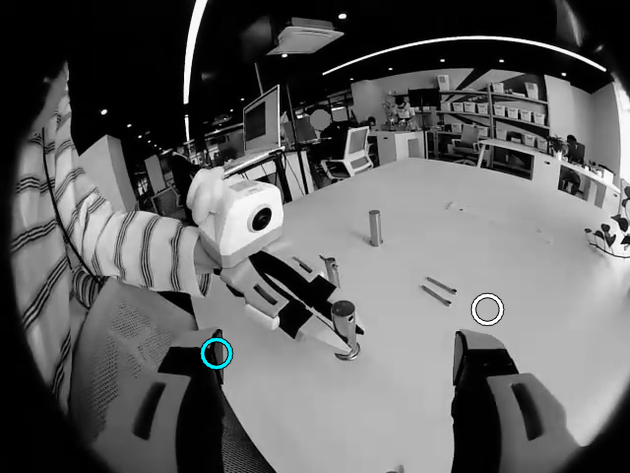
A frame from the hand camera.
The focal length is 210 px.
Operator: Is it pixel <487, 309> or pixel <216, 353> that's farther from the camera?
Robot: pixel <487, 309>
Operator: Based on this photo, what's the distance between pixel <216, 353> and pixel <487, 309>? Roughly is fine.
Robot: 29 cm
